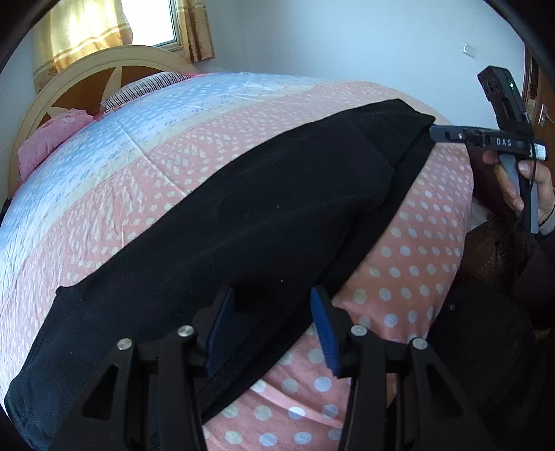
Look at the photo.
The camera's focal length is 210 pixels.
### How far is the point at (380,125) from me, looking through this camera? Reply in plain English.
Roughly 24.9 cm.

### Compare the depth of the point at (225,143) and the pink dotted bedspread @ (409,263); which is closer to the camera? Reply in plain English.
It's the pink dotted bedspread @ (409,263).

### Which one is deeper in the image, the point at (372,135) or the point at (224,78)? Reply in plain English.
The point at (224,78), it's more distant.

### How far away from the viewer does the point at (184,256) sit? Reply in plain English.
I'd estimate 15.0 cm.

